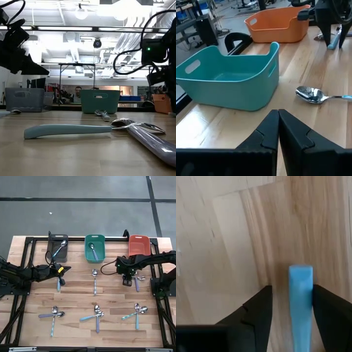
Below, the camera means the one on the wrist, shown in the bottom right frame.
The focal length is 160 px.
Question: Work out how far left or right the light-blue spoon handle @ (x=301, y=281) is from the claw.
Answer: 2 mm right

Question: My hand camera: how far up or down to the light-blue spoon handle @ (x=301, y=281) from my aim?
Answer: 16 mm up

